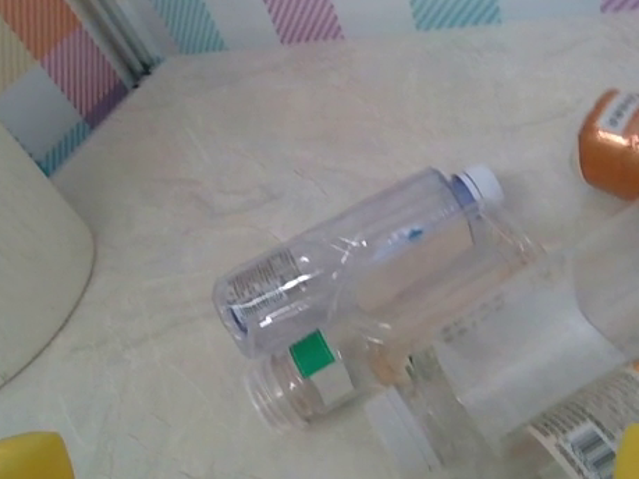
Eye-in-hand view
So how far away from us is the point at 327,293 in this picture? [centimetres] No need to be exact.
About 30 centimetres.
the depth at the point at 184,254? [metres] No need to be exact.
About 0.45 metres.
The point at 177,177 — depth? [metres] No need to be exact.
About 0.53 metres.
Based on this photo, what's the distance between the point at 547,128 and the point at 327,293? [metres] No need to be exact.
About 0.21 metres.
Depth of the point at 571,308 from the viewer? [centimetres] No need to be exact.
About 24 centimetres.
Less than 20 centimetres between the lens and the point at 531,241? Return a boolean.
False
